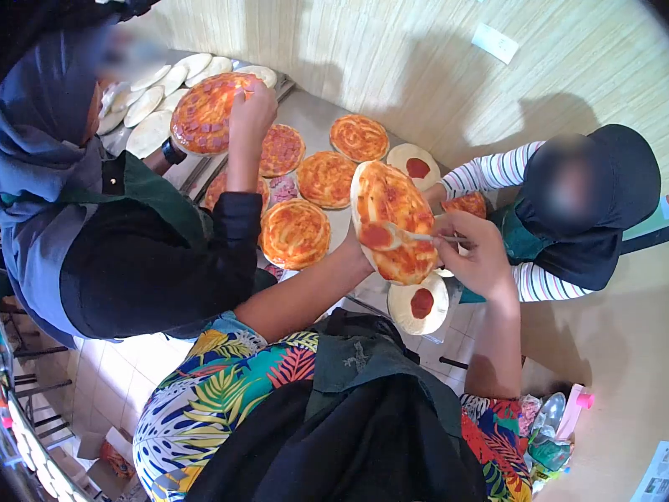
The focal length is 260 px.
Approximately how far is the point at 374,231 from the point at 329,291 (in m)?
0.098

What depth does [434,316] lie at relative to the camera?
0.727m

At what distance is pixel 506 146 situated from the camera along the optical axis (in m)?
0.796

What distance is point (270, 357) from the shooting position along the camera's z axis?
0.236 meters

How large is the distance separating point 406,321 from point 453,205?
44.2 cm

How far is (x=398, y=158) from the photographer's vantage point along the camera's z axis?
792 mm

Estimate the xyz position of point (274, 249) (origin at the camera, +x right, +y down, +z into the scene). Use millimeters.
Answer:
(-162, -6, 687)

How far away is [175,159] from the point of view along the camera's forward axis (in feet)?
1.425

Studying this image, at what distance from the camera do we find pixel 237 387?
180mm

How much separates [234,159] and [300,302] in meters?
0.213

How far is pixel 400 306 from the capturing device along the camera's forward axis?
2.311 feet

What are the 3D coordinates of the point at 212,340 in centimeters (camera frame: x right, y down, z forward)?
(-14.9, 10.5, 27.2)

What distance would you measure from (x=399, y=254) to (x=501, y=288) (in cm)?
14.2

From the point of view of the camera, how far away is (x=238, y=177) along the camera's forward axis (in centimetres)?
32.3

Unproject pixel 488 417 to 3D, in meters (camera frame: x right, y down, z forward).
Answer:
(0.203, 0.219, 0.241)

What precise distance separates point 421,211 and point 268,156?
0.543 m

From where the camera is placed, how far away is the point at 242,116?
1.004 ft

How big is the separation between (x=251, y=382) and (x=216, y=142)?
1.308 ft
